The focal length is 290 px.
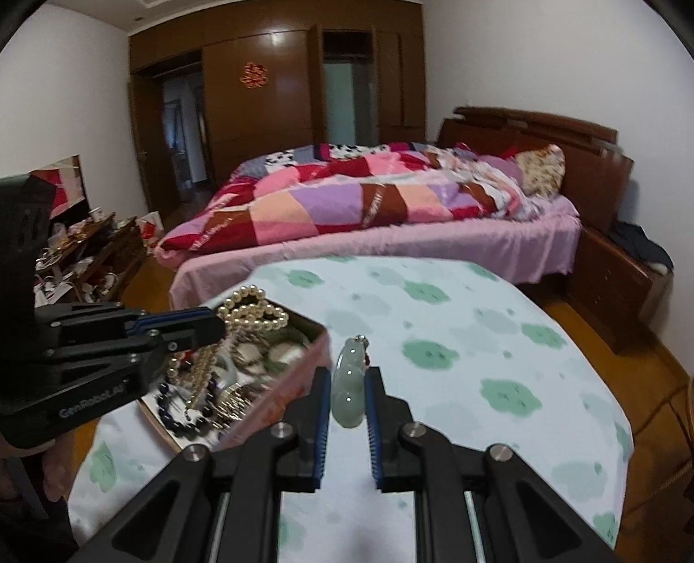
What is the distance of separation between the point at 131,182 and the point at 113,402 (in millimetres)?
3353

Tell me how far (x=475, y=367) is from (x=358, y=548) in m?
0.221

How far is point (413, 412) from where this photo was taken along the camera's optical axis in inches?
9.65

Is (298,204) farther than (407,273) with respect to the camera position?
Yes

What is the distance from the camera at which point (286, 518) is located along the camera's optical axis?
0.159 meters

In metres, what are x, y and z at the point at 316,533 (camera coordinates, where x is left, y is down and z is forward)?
(0.022, 0.186, 0.149)

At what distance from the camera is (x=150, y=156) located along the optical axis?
2602 mm

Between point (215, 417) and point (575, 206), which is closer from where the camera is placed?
point (215, 417)

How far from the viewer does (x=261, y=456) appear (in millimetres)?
62

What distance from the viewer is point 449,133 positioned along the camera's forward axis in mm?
2392

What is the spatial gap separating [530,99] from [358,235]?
6.329 ft

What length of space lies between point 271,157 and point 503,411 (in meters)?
2.104

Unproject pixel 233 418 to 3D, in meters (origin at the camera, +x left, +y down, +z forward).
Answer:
(0.106, 0.127, 0.230)

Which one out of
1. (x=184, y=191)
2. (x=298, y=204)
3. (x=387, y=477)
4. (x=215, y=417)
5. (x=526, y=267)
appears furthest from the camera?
(x=184, y=191)

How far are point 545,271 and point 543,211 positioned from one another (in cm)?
31.1

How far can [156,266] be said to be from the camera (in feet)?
6.296

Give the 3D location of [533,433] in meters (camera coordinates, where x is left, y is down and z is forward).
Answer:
(-0.179, 0.140, 0.199)

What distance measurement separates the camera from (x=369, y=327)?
0.353 m

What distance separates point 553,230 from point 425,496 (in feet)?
4.807

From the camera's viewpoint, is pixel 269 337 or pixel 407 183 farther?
pixel 407 183

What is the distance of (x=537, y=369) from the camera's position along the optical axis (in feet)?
0.861

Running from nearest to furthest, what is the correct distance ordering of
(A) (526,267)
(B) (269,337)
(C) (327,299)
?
(B) (269,337)
(C) (327,299)
(A) (526,267)

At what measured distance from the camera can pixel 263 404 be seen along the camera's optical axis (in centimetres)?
21.7
